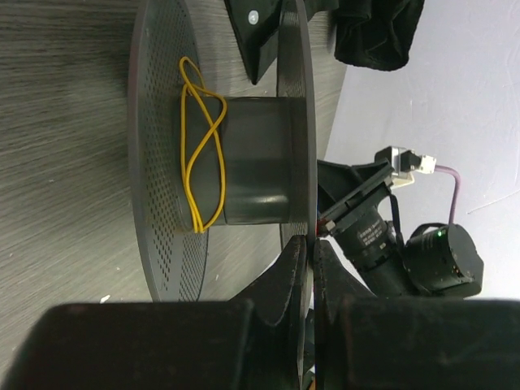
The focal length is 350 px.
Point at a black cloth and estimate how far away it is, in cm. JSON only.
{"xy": [374, 22], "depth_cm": 45.2}
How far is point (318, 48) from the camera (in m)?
0.488
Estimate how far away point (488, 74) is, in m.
0.594
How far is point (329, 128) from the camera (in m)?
0.682
